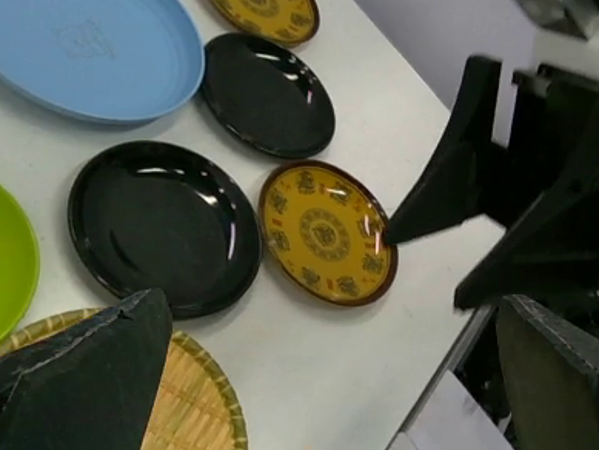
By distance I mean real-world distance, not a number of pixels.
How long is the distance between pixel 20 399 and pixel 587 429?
84mm

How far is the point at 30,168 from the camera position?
450mm

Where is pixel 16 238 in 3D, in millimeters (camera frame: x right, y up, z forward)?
(-183, -9, 407)

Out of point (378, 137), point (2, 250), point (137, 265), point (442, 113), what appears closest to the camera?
point (2, 250)

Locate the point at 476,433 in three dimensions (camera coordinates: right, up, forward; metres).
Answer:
(0.165, -0.195, 0.547)

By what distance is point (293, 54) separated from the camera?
644 millimetres

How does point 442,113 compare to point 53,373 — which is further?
point 442,113

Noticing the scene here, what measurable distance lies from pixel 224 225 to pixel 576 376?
42.5cm

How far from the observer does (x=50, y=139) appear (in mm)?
470

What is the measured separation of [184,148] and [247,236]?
0.293 ft

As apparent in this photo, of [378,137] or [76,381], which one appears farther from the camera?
[378,137]

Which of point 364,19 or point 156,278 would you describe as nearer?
point 156,278

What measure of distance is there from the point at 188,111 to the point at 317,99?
0.147m

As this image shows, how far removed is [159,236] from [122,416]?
35.1cm

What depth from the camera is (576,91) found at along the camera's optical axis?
0.291 m

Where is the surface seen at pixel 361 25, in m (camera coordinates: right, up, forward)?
(0.081, 0.259, 0.786)

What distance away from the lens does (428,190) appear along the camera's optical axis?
34.4cm

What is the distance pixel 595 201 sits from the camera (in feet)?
0.912

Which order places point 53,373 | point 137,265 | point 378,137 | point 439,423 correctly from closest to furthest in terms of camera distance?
point 53,373, point 137,265, point 439,423, point 378,137

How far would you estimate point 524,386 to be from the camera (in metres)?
0.123

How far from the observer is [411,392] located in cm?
53.2

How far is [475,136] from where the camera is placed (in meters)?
0.339

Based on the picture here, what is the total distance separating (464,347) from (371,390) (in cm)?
13.5
